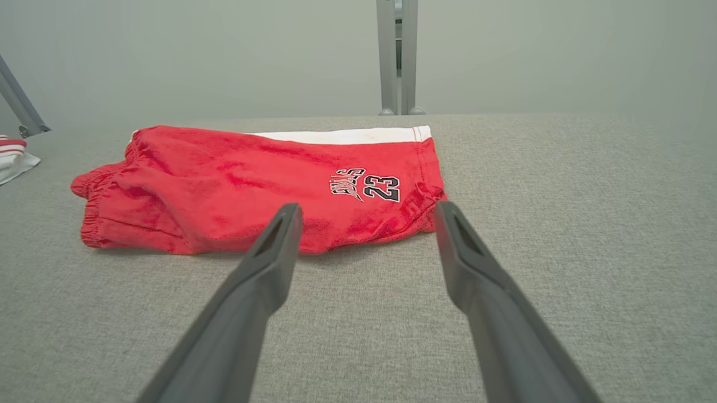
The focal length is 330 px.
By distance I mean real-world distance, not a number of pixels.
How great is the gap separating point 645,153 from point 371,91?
0.54 meters

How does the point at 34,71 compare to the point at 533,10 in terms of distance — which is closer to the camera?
the point at 533,10

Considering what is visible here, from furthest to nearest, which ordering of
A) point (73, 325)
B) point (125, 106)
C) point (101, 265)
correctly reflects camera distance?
point (125, 106), point (101, 265), point (73, 325)

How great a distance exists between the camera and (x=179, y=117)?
2.775 feet

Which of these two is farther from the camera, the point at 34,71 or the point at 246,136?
the point at 34,71

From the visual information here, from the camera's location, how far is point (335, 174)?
0.31 meters

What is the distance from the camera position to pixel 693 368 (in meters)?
0.18

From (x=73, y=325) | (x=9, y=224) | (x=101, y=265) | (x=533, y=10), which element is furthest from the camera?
(x=533, y=10)

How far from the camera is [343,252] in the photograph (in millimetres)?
251

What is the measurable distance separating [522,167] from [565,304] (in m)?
0.15

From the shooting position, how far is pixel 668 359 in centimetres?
18.3

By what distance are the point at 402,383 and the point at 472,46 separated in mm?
674

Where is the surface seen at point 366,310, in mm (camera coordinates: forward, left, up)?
(216, -5, -70)

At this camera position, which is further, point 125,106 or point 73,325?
point 125,106

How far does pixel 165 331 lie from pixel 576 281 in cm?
27.2

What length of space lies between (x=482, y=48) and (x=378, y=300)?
63.4 centimetres

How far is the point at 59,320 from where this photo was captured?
0.754 feet

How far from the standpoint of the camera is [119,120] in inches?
34.47

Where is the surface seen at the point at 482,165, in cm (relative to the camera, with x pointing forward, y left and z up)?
(32.9, -12.3, 3.6)

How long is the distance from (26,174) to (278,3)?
519mm

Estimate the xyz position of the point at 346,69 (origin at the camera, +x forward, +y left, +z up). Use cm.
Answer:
(72.6, 2.6, 29.5)

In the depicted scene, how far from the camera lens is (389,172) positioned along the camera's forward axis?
0.32 metres

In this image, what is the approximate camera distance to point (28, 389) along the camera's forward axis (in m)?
0.20
